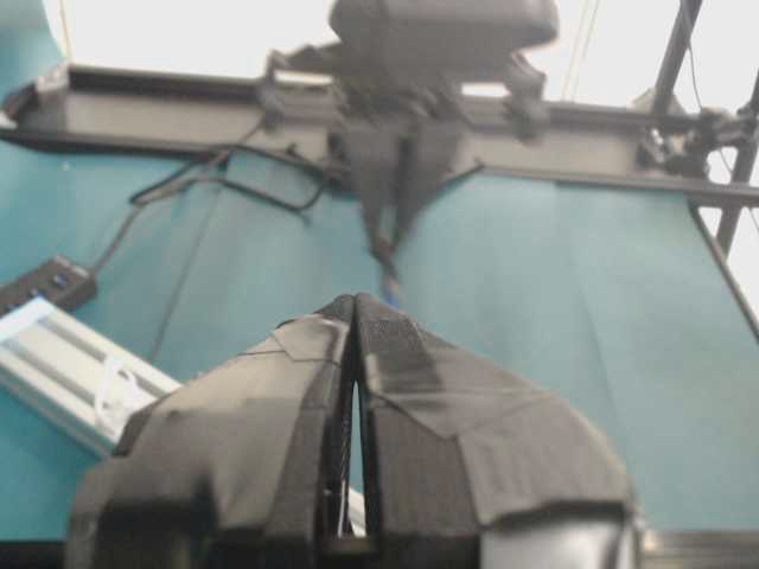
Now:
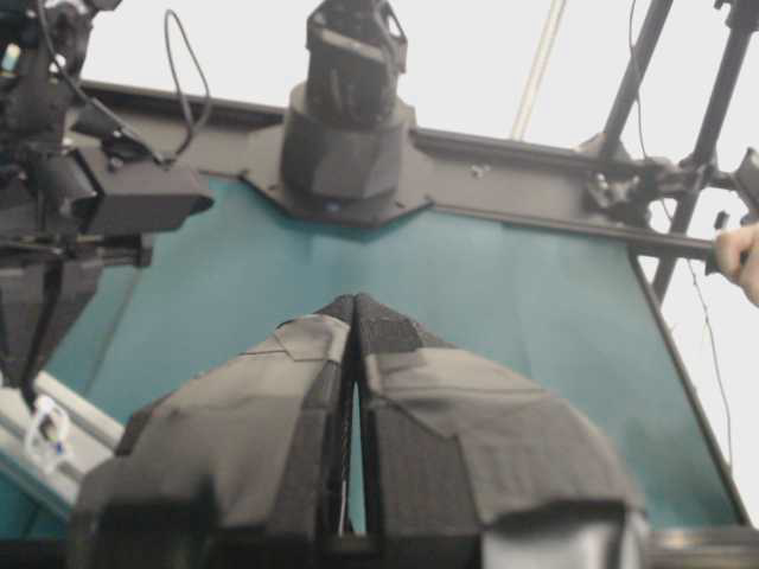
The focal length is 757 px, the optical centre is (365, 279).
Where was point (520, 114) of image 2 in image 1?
[568, 76]
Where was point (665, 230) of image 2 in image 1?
[726, 181]
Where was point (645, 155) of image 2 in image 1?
[701, 107]
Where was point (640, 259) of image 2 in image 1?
[701, 210]
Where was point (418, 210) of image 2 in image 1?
[468, 173]
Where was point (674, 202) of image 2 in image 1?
[734, 151]
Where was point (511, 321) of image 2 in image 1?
[570, 278]
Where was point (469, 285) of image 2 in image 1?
[524, 244]
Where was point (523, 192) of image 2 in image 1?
[575, 151]
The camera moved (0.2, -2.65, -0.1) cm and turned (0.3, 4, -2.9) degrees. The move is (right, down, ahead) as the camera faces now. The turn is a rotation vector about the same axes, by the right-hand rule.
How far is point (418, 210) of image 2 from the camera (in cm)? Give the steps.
In image 1: (468, 173)
Lens distortion: small
Corrected for the turn = (468, 173) rotated by (-0.3, -4, 2.9) degrees = (420, 182)
Disparity in y = 182 - 210 = -28 px
Pixels from centre = 182 - 279 = -97 px
Depth = (focal length * move down - pixels from centre * move ahead) / disparity = (757 * (-2.65) - (-97) * (-0.1)) / (-28) = (-2006.05 - 9.7) / (-28) = -2015.75 / (-28) = 72.0 cm
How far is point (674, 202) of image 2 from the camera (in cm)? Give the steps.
In image 1: (734, 151)
Lens distortion: small
Corrected for the turn = (734, 151) rotated by (-0.3, -4, 2.9) degrees = (676, 176)
Disparity in y = 176 - 202 = -26 px
Pixels from centre = 176 - 279 = -103 px
Depth = (focal length * move down - pixels from centre * move ahead) / disparity = (757 * (-2.65) - (-103) * (-0.1)) / (-26) = (-2006.05 - 10.3) / (-26) = -2016.35 / (-26) = 77.6 cm
